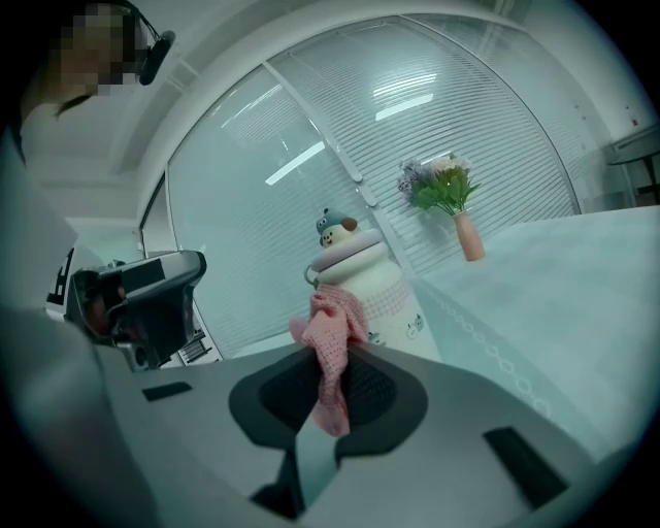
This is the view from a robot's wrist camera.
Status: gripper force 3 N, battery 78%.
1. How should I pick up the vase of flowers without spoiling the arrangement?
Grip the vase gently around its body and keep it upright so the flowers don't fall out.
2. Please give distance of the drink container located at <384, 299> from the pink cloth located at <331, 329>. [meters] Round it.
0.04
3. Which of the drink container located at <384, 299> and the spot at pixel <294, 215> is at the front, depth-wise?
drink container located at <384, 299>
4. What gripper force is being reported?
The reported gripper force is 3 N.
5. distance from the spot at pixel <321, 177> to the spot at pixel <337, 342>? [meters] Round it.
0.58
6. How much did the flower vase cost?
I can't tell its price from the photo.
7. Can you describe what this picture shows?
A gripper holds a pink knitted cloth in front of a white container decorated with cartoon animals, with a vase of flowers on a white surface and glass panels with blinds behind.
